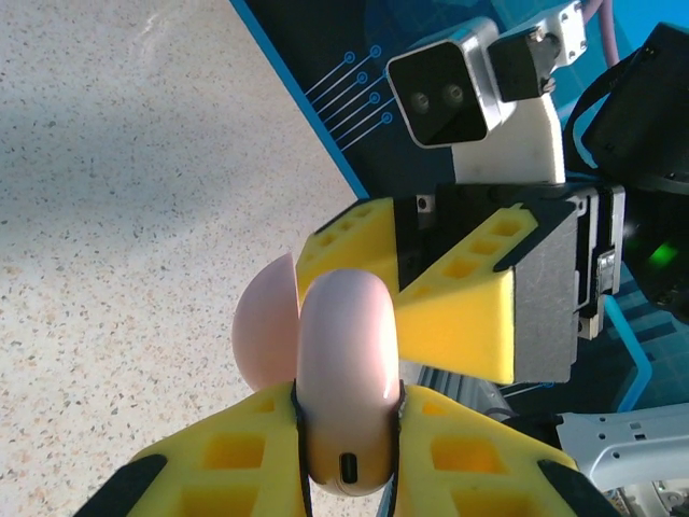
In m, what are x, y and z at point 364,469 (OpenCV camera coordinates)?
(0.004, 0.039, 0.077)

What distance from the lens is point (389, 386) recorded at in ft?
0.256

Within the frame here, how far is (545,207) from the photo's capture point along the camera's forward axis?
0.451ft

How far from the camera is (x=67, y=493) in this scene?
0.213 metres

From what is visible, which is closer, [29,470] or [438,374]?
[29,470]

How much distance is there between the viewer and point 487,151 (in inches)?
7.09

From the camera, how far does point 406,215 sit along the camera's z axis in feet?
0.643

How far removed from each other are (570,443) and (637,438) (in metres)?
0.057

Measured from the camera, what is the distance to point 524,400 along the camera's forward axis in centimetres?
76.8

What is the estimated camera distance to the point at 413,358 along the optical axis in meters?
0.123

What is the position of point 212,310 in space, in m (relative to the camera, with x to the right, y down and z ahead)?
(-0.107, 0.043, 0.339)

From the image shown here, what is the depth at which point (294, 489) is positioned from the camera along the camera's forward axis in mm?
62

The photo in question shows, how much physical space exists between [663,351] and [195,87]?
77.9 cm

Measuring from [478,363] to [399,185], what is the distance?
1.973 feet

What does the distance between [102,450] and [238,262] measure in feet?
0.623

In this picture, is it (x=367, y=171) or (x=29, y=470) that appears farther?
(x=367, y=171)

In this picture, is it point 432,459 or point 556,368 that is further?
point 556,368
